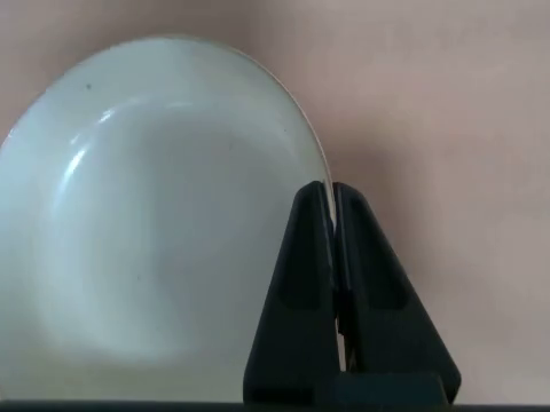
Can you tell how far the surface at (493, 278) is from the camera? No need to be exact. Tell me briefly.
The surface at (493, 278) sits 147 mm from the camera.
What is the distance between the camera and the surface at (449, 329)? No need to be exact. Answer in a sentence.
The camera sees the surface at (449, 329) at a depth of 147 mm.
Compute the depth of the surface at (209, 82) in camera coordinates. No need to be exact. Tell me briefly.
The depth of the surface at (209, 82) is 150 mm.
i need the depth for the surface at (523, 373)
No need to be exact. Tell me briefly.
The camera depth at the surface at (523, 373) is 138 mm.
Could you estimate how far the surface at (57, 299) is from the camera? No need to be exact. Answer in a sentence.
The range from the camera to the surface at (57, 299) is 162 mm.
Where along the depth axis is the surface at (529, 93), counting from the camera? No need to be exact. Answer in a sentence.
From the viewpoint of this photo, the surface at (529, 93) is 157 mm away.
